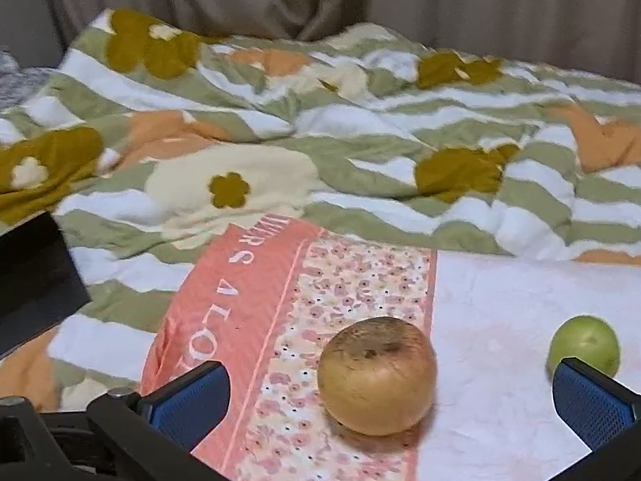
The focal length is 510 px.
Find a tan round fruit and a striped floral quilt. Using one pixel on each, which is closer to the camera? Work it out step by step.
Tan round fruit: at (377, 376), depth: about 27.0 cm
Striped floral quilt: at (366, 145), depth: about 88.1 cm
Compare the depths: 27.0 < 88.1
Closer to the camera: tan round fruit
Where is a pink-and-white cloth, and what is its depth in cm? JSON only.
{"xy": [528, 307], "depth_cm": 38.8}
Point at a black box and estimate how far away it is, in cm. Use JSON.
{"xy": [4, 300], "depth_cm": 59.3}
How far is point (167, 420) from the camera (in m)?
0.103
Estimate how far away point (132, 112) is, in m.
0.877
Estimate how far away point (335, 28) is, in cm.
133.3
